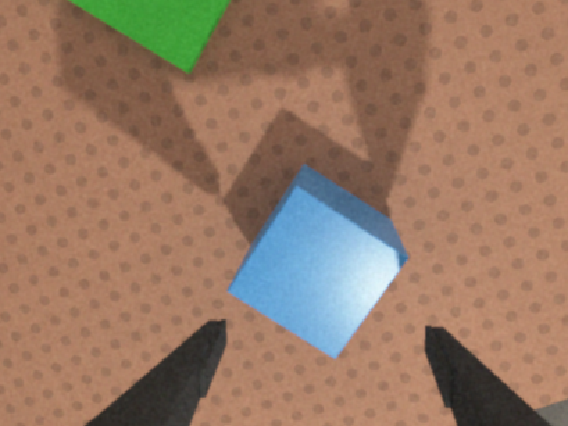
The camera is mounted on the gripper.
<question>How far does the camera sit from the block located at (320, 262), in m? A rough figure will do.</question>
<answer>~0.17 metres</answer>
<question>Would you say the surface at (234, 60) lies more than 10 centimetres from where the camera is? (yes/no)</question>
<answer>yes</answer>
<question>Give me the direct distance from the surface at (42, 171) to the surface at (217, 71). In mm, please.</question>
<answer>~102 millimetres</answer>
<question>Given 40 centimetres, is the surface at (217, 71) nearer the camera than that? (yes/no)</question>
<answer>yes</answer>
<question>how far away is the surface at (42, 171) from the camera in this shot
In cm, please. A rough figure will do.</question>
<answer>~22 centimetres</answer>
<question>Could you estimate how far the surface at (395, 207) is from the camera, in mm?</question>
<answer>~210 millimetres</answer>
